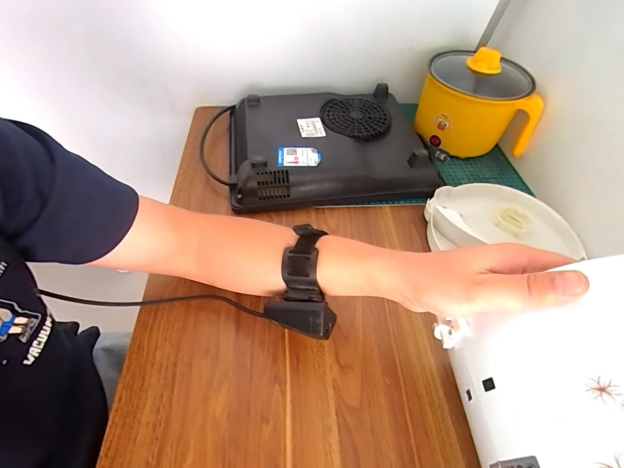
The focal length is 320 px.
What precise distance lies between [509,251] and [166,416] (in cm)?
34.7

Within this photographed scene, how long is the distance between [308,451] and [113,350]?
291mm

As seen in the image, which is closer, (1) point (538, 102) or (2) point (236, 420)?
(2) point (236, 420)

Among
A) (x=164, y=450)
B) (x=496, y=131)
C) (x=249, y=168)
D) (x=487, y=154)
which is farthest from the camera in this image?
(x=487, y=154)

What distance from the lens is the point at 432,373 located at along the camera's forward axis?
1.193 feet

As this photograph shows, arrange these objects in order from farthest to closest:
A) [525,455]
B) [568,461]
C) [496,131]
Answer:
[496,131] → [525,455] → [568,461]

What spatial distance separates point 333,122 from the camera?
0.56 metres

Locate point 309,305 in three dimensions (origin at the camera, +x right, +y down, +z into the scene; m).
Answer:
(-0.002, 0.069, 0.314)

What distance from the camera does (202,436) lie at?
12.28 inches

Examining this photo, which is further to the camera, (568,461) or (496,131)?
(496,131)

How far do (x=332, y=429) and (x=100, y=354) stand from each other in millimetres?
314

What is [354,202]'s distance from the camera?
513mm

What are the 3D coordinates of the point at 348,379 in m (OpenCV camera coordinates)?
(0.040, 0.160, 0.354)

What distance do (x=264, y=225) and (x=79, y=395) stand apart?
0.26m

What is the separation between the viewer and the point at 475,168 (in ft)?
1.94

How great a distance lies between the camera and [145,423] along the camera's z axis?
316 millimetres

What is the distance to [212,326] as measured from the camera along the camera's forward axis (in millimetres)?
381

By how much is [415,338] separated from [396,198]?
0.23 meters

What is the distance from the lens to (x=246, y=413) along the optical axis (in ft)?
1.07

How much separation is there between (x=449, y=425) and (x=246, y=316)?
24.6 cm

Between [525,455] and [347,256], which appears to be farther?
[347,256]

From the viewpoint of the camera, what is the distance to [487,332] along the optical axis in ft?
0.85

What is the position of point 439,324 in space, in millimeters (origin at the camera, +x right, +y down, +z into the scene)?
(115, 82, 293)
